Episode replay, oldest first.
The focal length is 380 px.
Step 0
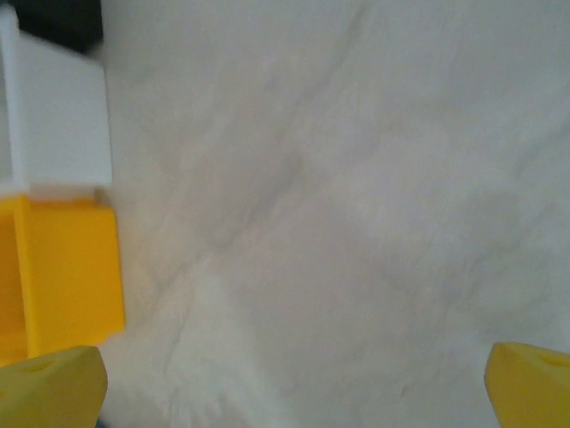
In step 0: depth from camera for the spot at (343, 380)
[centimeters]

23.0 centimetres

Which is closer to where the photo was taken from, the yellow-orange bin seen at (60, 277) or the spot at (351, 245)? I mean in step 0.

the spot at (351, 245)

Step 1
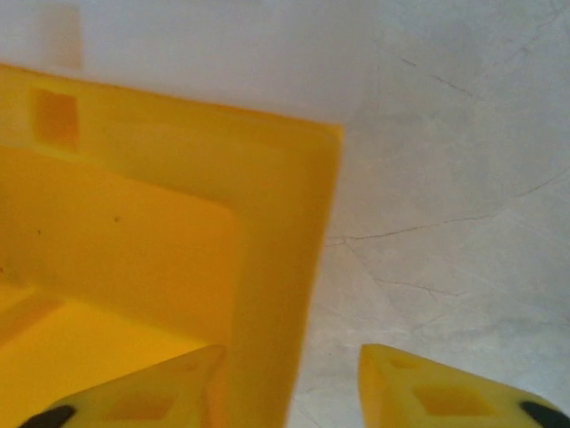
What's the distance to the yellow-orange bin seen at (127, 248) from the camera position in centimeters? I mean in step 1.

14.2 centimetres

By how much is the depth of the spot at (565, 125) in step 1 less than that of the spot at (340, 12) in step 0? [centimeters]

13.2 centimetres

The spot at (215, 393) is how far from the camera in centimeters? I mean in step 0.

27.5 centimetres

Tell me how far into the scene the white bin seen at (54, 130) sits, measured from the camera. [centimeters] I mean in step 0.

27.7 centimetres

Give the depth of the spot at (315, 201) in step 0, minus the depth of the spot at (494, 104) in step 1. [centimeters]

13.6 centimetres

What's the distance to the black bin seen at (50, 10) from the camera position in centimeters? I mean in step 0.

28.2 centimetres

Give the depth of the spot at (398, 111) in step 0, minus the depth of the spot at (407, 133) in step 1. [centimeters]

10.4 centimetres

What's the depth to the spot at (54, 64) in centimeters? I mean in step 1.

13.8 centimetres

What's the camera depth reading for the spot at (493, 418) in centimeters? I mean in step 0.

19.3 centimetres

